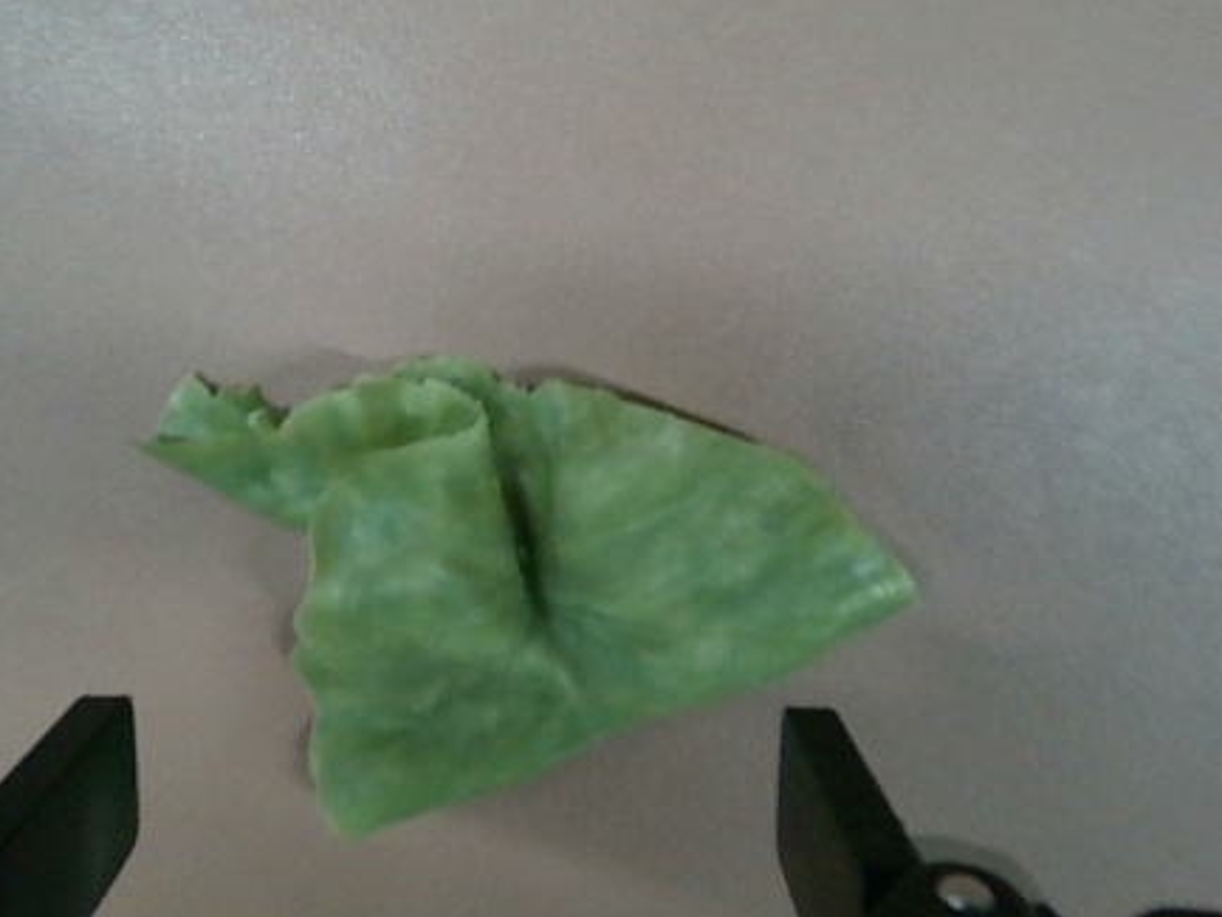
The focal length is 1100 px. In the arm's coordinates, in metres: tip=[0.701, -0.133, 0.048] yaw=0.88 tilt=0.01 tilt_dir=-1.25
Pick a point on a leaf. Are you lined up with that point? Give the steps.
Leaf: at (548, 588)
Where the gripper would land: (474, 655)
Gap right in the picture ≈ 0.014 m
Gap up in the picture ≈ 0.011 m
Picture right, in the arm's axes = (cos(yaw), sin(yaw)) = (cos(0.88), sin(0.88)) = (0.637, 0.771)
Picture up, in the arm's axes = (-sin(yaw), cos(yaw)) = (-0.771, 0.637)
Move = gap right · picture right + gap up · picture up = 0.014 · (0.637, 0.771) + 0.011 · (-0.771, 0.637) = (0.000, 0.018) m
New position = tip + move = (0.701, -0.133) + (0.000, 0.018) = (0.701, -0.115) m
Length of the move = √(0.000² + 0.018²) = 0.018 m
Lined up (within 0.02 m)? 0.018 < 0.02, so yes
